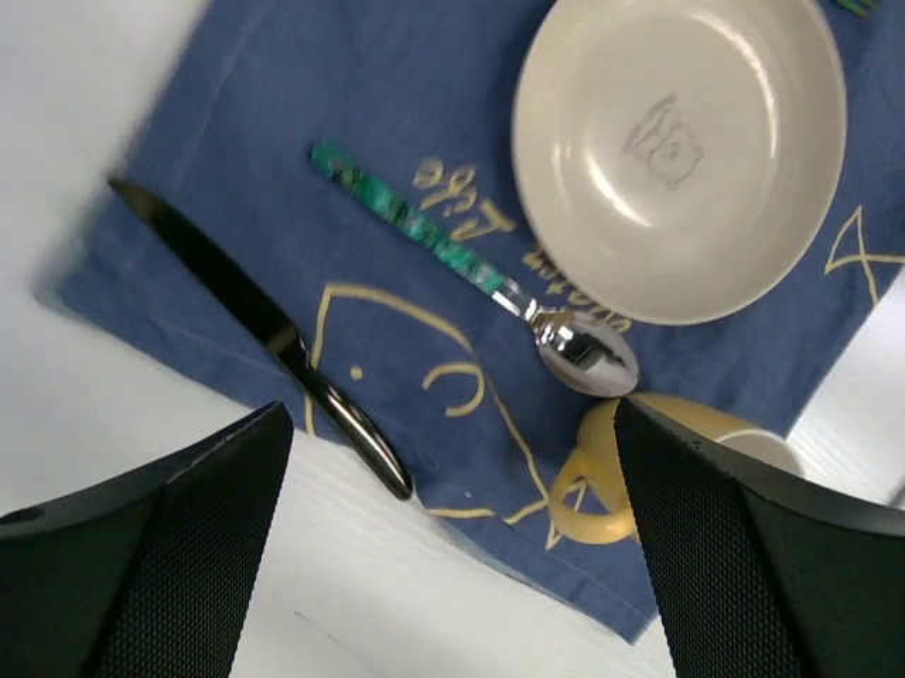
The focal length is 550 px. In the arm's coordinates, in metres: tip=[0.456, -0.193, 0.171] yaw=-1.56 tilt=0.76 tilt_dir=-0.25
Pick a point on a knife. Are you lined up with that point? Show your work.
Knife: pixel (187, 240)
Spot straight below the gripper: (388, 337)
Offset right in the picture ≈ -0.094 m
Offset up in the picture ≈ 0.050 m
Picture right, in the arm's axes = (cos(yaw), sin(yaw)) = (cos(-1.56), sin(-1.56)) = (0.011, -1.000)
Picture up, in the arm's axes = (-sin(yaw), cos(yaw)) = (1.000, 0.011)
Move = offset right * picture right + offset up * picture up = -0.094 * (0.011, -1.000) + 0.050 * (1.000, 0.011) = (0.049, 0.095) m
Target = tip + move = (0.456, -0.193) + (0.049, 0.095) = (0.505, -0.098) m
Distance to move = sqrt(0.049^2 + 0.095^2) = 0.107 m
Lined up (within 0.02 m)? 0.107 >= 0.02, so no
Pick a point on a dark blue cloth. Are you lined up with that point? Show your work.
Dark blue cloth: pixel (406, 81)
Spot straight below the gripper: (388, 337)
Offset right in the picture ≈ 0.013 m
Offset up in the picture ≈ 0.129 m
Picture right, in the arm's axes = (cos(yaw), sin(yaw)) = (cos(-1.56), sin(-1.56)) = (0.011, -1.000)
Picture up, in the arm's axes = (-sin(yaw), cos(yaw)) = (1.000, 0.011)
Move = offset right * picture right + offset up * picture up = 0.013 * (0.011, -1.000) + 0.129 * (1.000, 0.011) = (0.129, -0.012) m
Target = tip + move = (0.456, -0.193) + (0.129, -0.012) = (0.585, -0.205) m
Distance to move = sqrt(0.129^2 + (-0.012)^2) = 0.130 m
Lined up (within 0.02 m)? 0.130 >= 0.02, so no
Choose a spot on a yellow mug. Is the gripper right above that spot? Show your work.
Yellow mug: pixel (591, 462)
Spot straight below the gripper: (388, 337)
Offset right in the picture ≈ 0.105 m
Offset up in the picture ≈ -0.070 m
Picture right, in the arm's axes = (cos(yaw), sin(yaw)) = (cos(-1.56), sin(-1.56)) = (0.011, -1.000)
Picture up, in the arm's axes = (-sin(yaw), cos(yaw)) = (1.000, 0.011)
Move = offset right * picture right + offset up * picture up = 0.105 * (0.011, -1.000) + (-0.070) * (1.000, 0.011) = (-0.069, -0.106) m
Target = tip + move = (0.456, -0.193) + (-0.069, -0.106) = (0.387, -0.299) m
Distance to move = sqrt((-0.069)^2 + (-0.106)^2) = 0.126 m
Lined up (within 0.02 m)? 0.126 >= 0.02, so no
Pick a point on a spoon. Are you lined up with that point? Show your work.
Spoon: pixel (580, 346)
Spot straight below the gripper: (388, 337)
Offset right in the picture ≈ 0.108 m
Offset up in the picture ≈ -0.010 m
Picture right, in the arm's axes = (cos(yaw), sin(yaw)) = (cos(-1.56), sin(-1.56)) = (0.011, -1.000)
Picture up, in the arm's axes = (-sin(yaw), cos(yaw)) = (1.000, 0.011)
Move = offset right * picture right + offset up * picture up = 0.108 * (0.011, -1.000) + (-0.010) * (1.000, 0.011) = (-0.009, -0.108) m
Target = tip + move = (0.456, -0.193) + (-0.009, -0.108) = (0.447, -0.301) m
Distance to move = sqrt((-0.009)^2 + (-0.108)^2) = 0.108 m
Lined up (within 0.02 m)? 0.108 >= 0.02, so no
